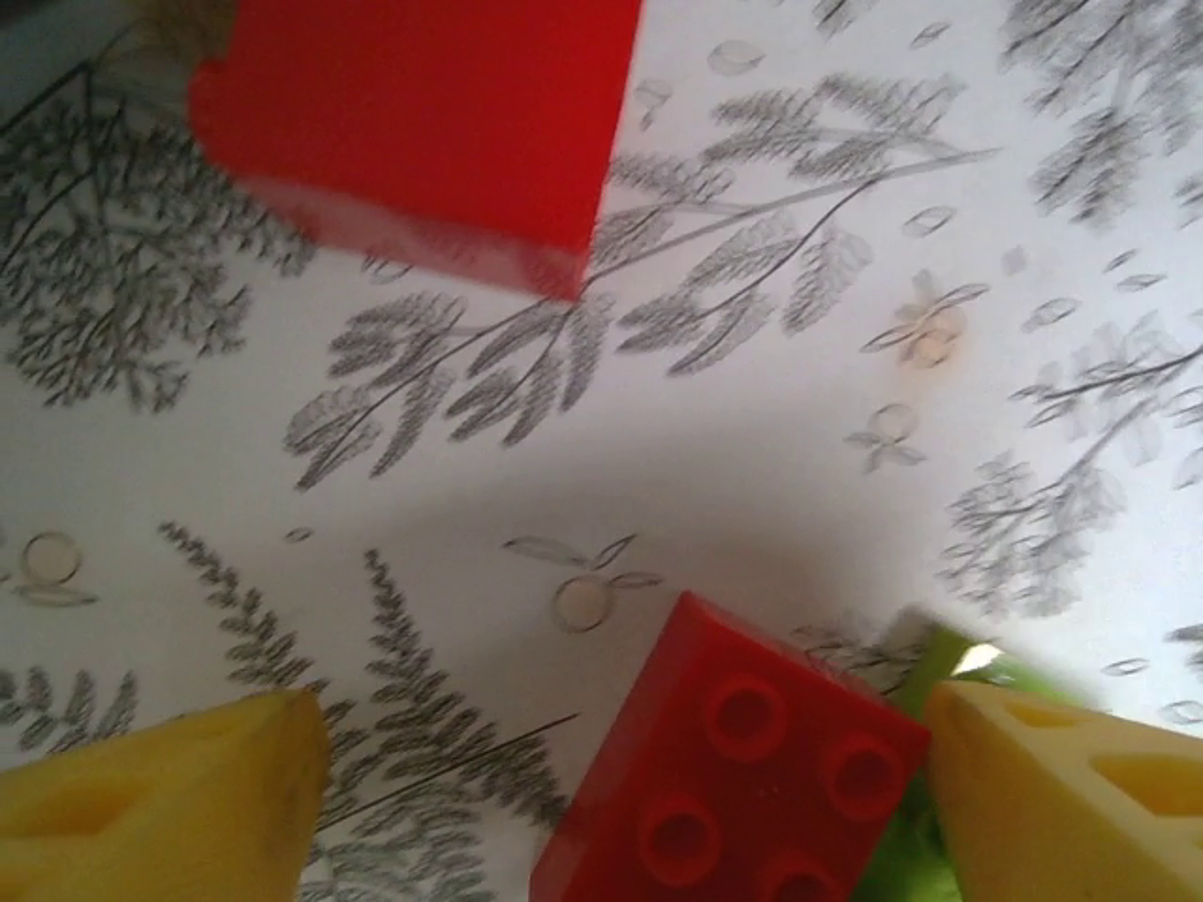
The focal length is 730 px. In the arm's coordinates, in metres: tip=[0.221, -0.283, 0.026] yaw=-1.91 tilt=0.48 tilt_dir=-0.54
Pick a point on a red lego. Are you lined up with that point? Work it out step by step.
Red lego: at (724, 771)
Spot straight below the gripper: (621, 720)
Offset right in the image ≈ 0.011 m
Offset up in the image ≈ -0.005 m
Image right, in the arm's axes = (cos(yaw), sin(yaw)) = (cos(-1.91), sin(-1.91)) = (-0.333, -0.943)
Image up, in the arm's axes = (-sin(yaw), cos(yaw)) = (0.943, -0.333)
Move = offset right × image right + offset up × image up = 0.011 × (-0.333, -0.943) + (-0.005) × (0.943, -0.333) = (-0.008, -0.009) m
Goal = tip + move = (0.221, -0.283) + (-0.008, -0.009) = (0.213, -0.292) m
Length of the move = √((-0.008)² + (-0.009)²) = 0.012 m
Lined up (within 0.02 m)? 0.012 < 0.02, so yes
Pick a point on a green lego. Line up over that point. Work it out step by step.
Green lego: at (906, 861)
Spot straight below the gripper: (621, 720)
Offset right in the image ≈ 0.038 m
Offset up in the image ≈ -0.021 m
Image right, in the arm's axes = (cos(yaw), sin(yaw)) = (cos(-1.91), sin(-1.91)) = (-0.333, -0.943)
Image up, in the arm's axes = (-sin(yaw), cos(yaw)) = (0.943, -0.333)
Move = offset right × image right + offset up × image up = 0.038 × (-0.333, -0.943) + (-0.021) × (0.943, -0.333) = (-0.032, -0.029) m
Goal = tip + move = (0.221, -0.283) + (-0.032, -0.029) = (0.189, -0.312) m
Length of the move = √((-0.032)² + (-0.029)²) = 0.043 m
Lined up before the move (within 0.02 m)? 0.043 ≥ 0.02, so no
